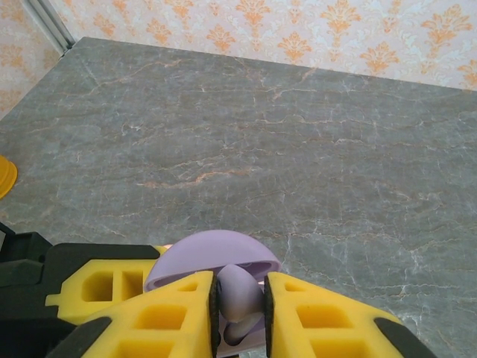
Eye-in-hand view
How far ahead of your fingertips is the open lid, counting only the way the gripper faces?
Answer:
0.6 cm
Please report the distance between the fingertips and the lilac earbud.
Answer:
0.5 cm
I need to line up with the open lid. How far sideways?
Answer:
left 1.0 cm
